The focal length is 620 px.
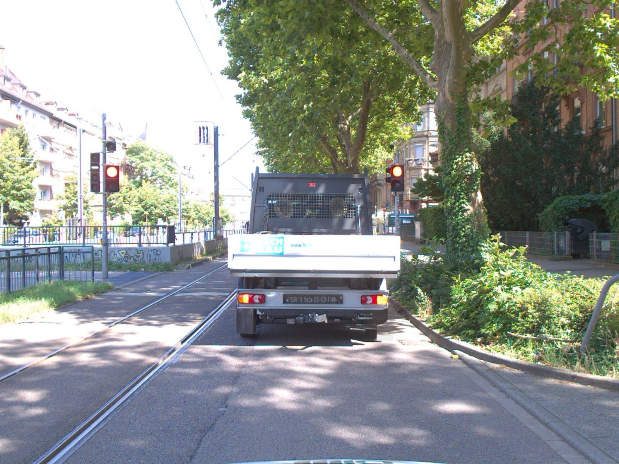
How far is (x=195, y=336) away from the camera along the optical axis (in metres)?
8.86

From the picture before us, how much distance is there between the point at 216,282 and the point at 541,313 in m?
11.0

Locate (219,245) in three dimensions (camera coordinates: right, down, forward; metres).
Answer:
(-5.19, 0.76, 36.19)

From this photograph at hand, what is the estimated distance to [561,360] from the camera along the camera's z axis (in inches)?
252

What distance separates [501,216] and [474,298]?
21.7 meters

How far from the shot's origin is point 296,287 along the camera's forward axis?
8706 millimetres

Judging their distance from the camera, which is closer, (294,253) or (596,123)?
(294,253)

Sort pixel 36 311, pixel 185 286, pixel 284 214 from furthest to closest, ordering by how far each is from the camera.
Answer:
pixel 185 286, pixel 36 311, pixel 284 214

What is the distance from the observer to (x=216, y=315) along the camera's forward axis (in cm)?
1072

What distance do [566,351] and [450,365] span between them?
4.09ft

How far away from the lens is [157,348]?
7.76 metres

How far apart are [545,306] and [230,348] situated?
385 centimetres

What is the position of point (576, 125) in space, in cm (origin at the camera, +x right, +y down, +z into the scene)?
(1223, -467, 2855)

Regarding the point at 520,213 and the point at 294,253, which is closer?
the point at 294,253

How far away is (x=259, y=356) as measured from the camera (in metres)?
7.59

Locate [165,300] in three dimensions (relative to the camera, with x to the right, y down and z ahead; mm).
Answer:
(-3004, 1362, 12981)

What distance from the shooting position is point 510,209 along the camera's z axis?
2701 cm

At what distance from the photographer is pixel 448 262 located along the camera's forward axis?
11.2 meters

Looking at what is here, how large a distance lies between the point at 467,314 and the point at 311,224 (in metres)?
2.81

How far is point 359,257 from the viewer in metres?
7.53

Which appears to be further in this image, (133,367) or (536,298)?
(536,298)

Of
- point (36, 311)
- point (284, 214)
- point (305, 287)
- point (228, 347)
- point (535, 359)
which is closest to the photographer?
point (535, 359)

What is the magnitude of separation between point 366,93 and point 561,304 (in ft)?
74.3
